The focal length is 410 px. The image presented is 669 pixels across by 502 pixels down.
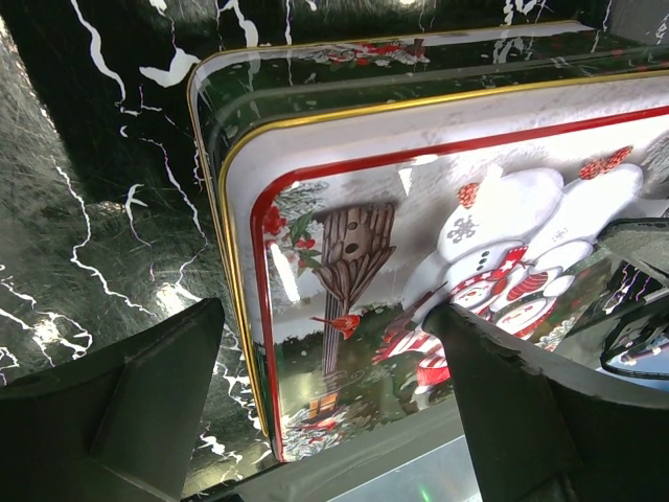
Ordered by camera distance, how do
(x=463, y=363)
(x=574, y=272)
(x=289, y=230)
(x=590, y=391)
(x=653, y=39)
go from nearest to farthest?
(x=590, y=391), (x=289, y=230), (x=463, y=363), (x=574, y=272), (x=653, y=39)

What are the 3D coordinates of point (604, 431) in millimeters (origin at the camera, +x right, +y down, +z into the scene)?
(39, 26, 59)

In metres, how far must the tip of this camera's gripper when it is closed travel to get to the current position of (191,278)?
0.07

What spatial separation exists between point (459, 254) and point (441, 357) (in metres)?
0.07

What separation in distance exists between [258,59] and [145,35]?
0.03 m

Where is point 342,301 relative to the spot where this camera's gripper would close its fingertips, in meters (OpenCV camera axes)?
(0.004, -0.006, -0.030)

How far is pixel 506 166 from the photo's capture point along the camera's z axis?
0.352 feet

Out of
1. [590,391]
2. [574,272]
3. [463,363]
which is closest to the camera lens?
[590,391]

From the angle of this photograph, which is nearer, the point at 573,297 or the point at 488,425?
the point at 488,425

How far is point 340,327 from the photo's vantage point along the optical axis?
5.05 inches

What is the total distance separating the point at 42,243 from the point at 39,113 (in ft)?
0.16

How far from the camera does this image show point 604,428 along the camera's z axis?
0.06 metres

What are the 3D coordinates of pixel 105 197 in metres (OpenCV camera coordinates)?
(-0.081, -0.020, 0.142)

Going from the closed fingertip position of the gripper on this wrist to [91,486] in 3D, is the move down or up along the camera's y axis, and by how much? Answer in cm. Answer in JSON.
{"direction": "down", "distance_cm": 2.2}

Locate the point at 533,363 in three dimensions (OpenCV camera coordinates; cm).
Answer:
(4.3, 2.3, 8.7)

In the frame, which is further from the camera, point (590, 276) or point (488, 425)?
point (590, 276)

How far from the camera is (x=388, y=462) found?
0.42 metres

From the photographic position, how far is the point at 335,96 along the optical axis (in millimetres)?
100

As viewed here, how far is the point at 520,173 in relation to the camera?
11.1 cm

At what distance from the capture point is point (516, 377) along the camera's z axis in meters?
0.09

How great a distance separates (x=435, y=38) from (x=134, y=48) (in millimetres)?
98

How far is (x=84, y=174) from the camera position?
13.4 centimetres

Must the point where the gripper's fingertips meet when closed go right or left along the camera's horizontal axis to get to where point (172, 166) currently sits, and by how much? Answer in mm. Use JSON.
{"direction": "left", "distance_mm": 56}

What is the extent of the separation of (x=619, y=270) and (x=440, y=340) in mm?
291

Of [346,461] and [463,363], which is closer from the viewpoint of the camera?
[463,363]

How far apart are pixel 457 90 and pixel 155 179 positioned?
0.10 metres

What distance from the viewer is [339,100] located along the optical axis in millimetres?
98
